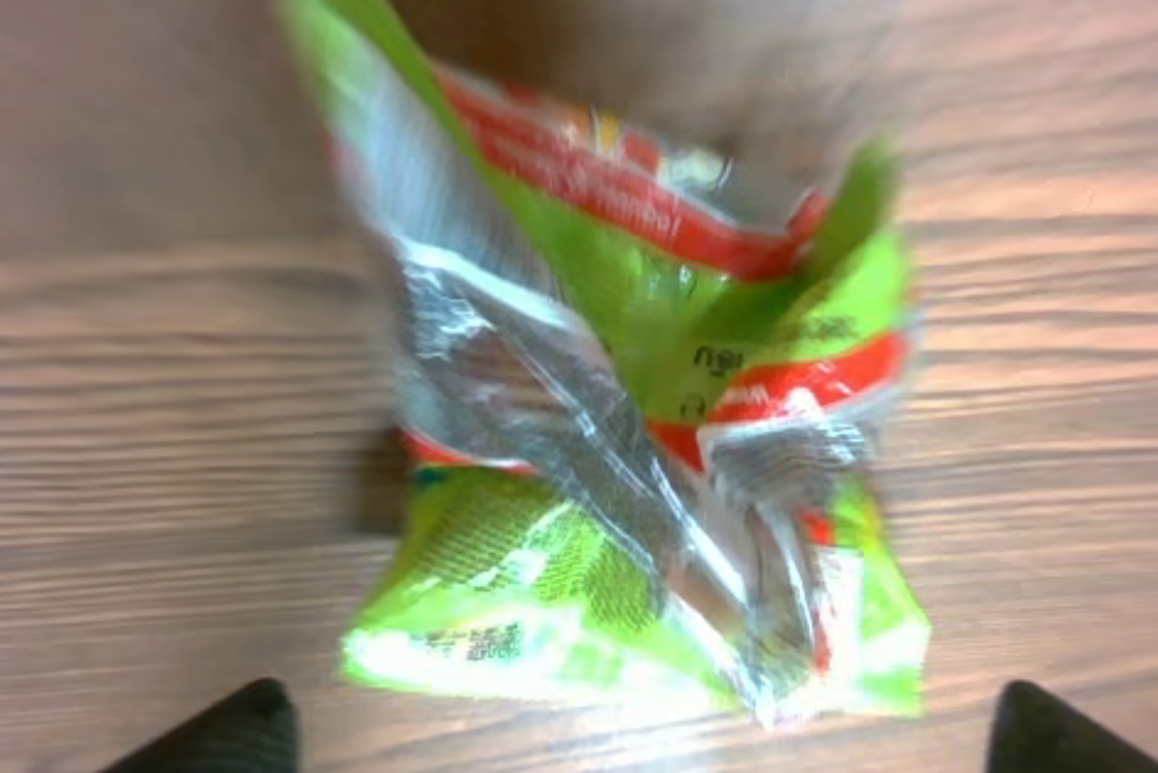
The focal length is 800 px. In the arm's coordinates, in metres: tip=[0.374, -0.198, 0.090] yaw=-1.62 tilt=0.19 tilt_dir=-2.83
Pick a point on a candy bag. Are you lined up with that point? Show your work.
Candy bag: at (658, 310)
Spot straight below the gripper: (608, 476)
Gap right in the picture: about 0.010 m
Gap up in the picture: about 0.018 m
Picture right, in the arm's axes = (cos(yaw), sin(yaw)) = (cos(-1.62), sin(-1.62)) = (-0.049, -0.999)
Picture up, in the arm's axes = (-sin(yaw), cos(yaw)) = (0.999, -0.049)
Move = gap right * picture right + gap up * picture up = 0.010 * (-0.049, -0.999) + 0.018 * (0.999, -0.049) = (0.017, -0.011) m
Goal = tip + move = (0.374, -0.198) + (0.017, -0.011) = (0.391, -0.209) m
Distance to move = sqrt(0.017^2 + (-0.011)^2) = 0.02025 m
Lined up (within 0.02 m)? 0.02025 >= 0.02, so no
